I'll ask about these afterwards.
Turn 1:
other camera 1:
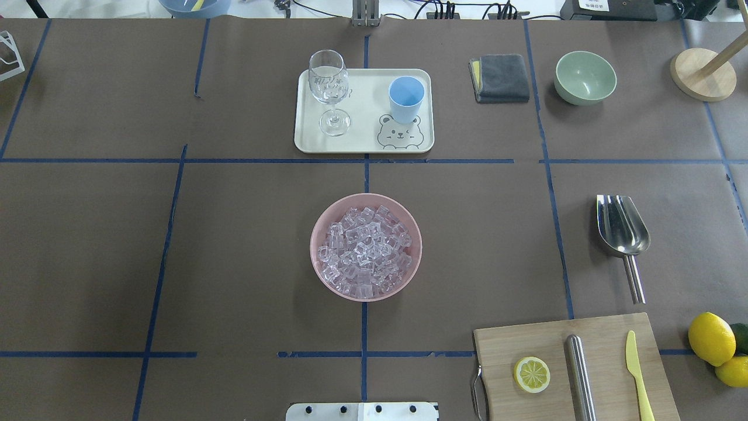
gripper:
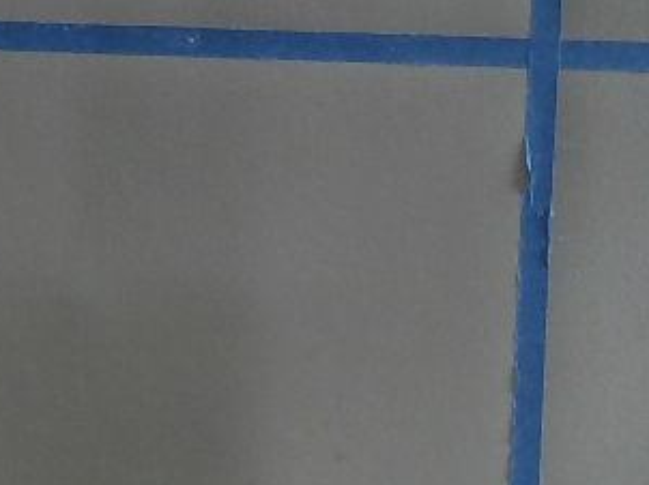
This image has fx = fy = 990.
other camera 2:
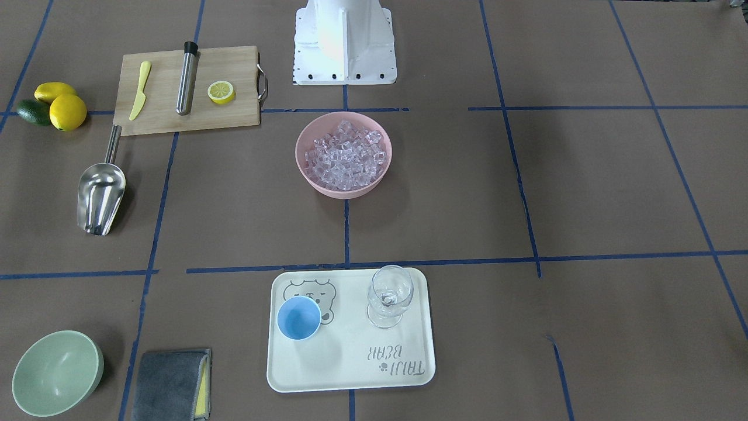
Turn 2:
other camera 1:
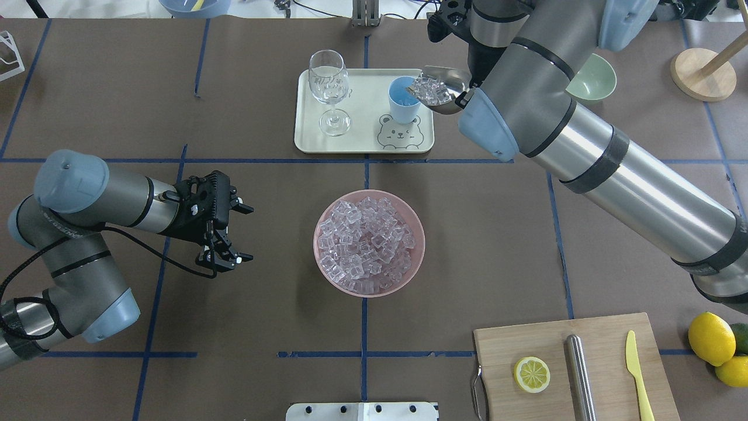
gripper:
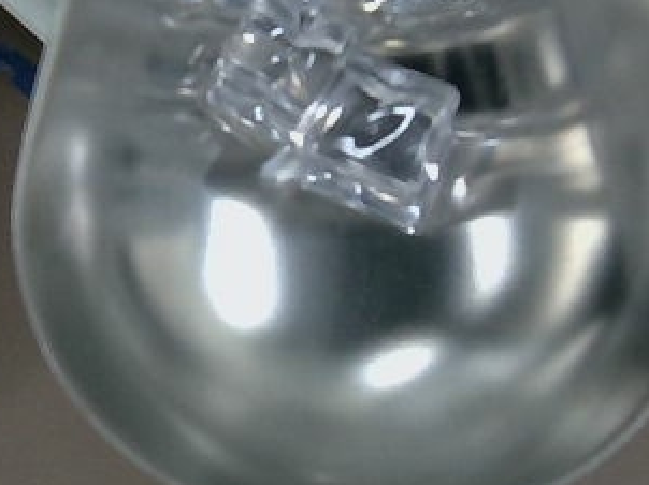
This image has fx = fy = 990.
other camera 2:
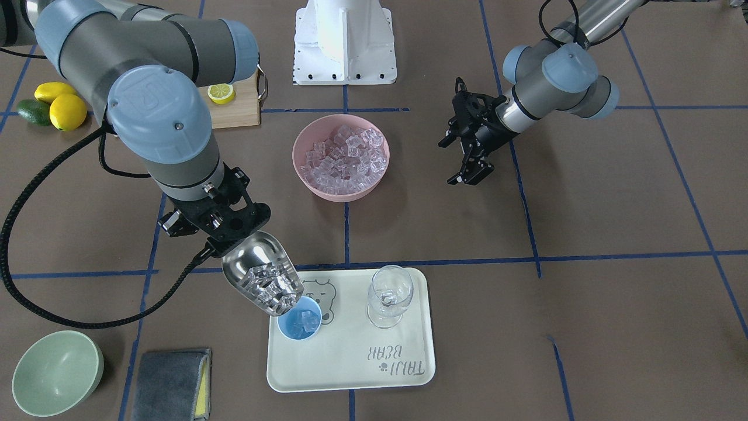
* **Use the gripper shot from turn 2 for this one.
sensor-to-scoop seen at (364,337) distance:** 141 mm
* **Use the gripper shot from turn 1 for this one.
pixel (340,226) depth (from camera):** 338 mm
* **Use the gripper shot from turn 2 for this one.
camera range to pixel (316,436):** 134 mm
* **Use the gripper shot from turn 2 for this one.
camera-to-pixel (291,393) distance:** 137 mm
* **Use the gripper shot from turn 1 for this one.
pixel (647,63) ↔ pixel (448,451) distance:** 147 mm
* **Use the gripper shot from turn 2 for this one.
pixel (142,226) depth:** 148 mm
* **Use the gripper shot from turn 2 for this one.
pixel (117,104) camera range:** 159 mm
